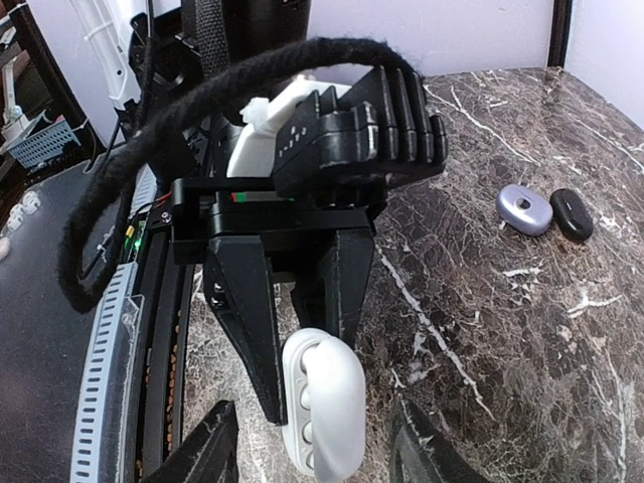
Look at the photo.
**Estimate the extra distance from the camera to point (599, 100) compared with the lavender oval case near (523, 210). Use a full sentence.**
The distance from the camera to point (599, 100) exceeds that to the lavender oval case near (523, 210) by 14 cm.

**Which of point (550, 122) or point (178, 221) is the shorter distance from the camera? Use a full sentence.**
Between point (550, 122) and point (178, 221), the one more in the foreground is point (178, 221).

**Please give distance of the lavender oval case near (523, 210) from point (192, 423). Use a full sentence.**
Point (192, 423) lies at a distance from the lavender oval case near (523, 210) of about 36 cm.

**Depth-wise, how much farther is point (192, 423) than point (300, 303)? Use a full sentence.**
Point (192, 423) is more remote from the camera than point (300, 303) by 6 cm.

**What distance is point (441, 462) from the camera at? Tell me briefly.**
Point (441, 462) appears at a camera distance of 6 cm.

**depth of point (532, 410)
Tell me briefly.**
The depth of point (532, 410) is 20 cm.

